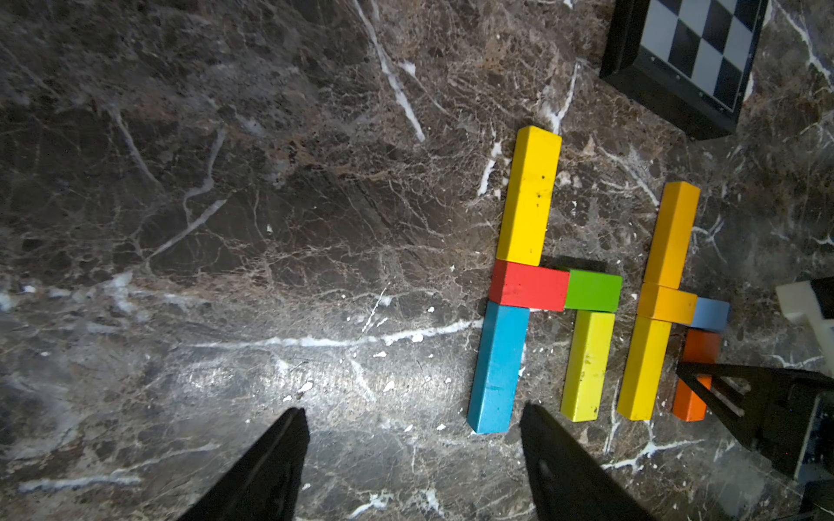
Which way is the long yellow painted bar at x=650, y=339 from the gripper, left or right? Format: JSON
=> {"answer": "right"}
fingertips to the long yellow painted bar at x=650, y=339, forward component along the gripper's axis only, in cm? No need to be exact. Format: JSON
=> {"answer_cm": 14}
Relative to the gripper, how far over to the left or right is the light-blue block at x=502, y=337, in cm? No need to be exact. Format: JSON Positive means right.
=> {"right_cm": 7}
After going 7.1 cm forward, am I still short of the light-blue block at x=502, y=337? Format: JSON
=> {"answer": true}
